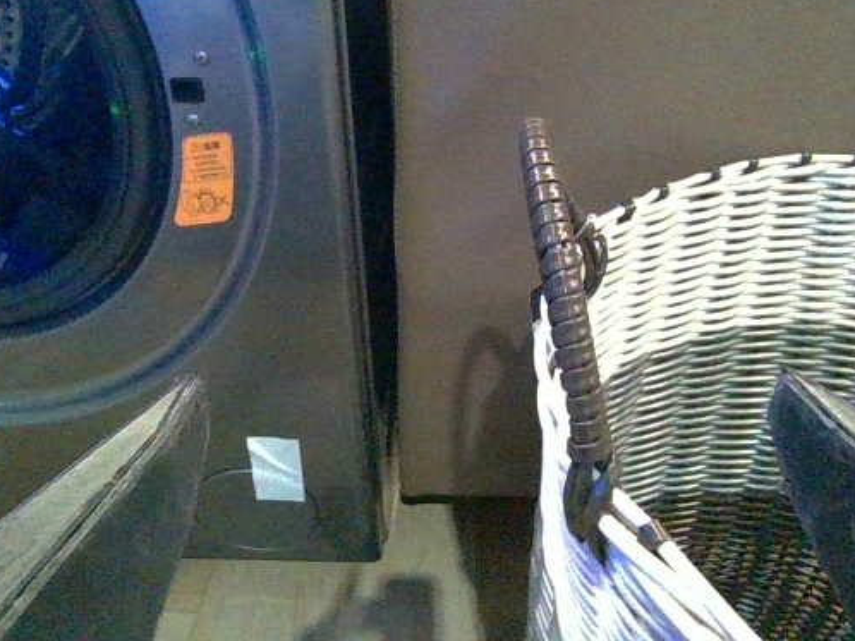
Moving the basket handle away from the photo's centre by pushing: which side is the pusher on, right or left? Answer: Left.
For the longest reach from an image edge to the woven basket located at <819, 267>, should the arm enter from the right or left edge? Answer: Left.
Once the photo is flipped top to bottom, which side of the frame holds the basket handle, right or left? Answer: Right.
